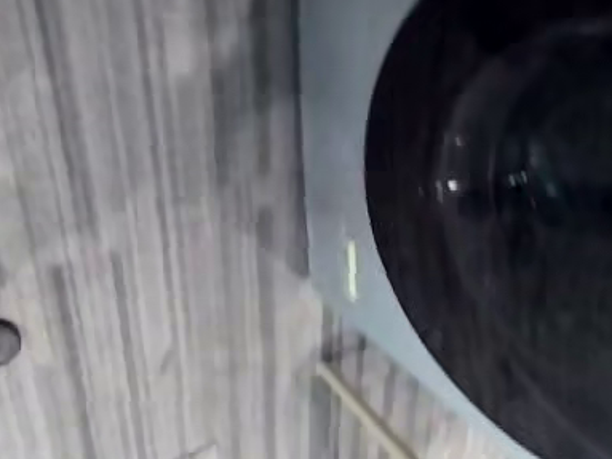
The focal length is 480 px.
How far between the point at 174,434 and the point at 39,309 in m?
0.339

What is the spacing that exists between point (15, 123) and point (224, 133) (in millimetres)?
276

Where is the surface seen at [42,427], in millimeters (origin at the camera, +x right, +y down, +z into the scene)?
(-406, 303, 776)

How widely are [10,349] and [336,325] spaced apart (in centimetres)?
53.7

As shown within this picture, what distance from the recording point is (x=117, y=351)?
0.768 m

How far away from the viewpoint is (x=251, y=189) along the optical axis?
78.2 centimetres

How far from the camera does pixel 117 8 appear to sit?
619 mm

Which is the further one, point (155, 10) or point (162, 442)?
point (162, 442)

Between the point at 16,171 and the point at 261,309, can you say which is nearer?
the point at 16,171

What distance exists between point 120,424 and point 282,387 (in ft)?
0.943

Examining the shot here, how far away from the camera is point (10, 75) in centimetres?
59.4

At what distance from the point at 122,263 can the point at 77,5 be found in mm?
372

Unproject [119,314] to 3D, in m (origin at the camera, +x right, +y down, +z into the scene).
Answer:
(-0.289, 0.129, 0.762)

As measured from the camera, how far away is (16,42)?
0.583 meters

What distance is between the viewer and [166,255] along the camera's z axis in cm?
77.7

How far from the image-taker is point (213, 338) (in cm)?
84.6

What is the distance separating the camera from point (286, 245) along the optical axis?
0.845m

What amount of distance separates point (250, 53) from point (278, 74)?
0.180ft

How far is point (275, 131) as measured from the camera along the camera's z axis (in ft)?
2.495

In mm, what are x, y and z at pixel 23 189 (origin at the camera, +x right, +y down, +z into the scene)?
(-380, -55, 647)

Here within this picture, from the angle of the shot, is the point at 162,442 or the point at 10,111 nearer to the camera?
the point at 10,111
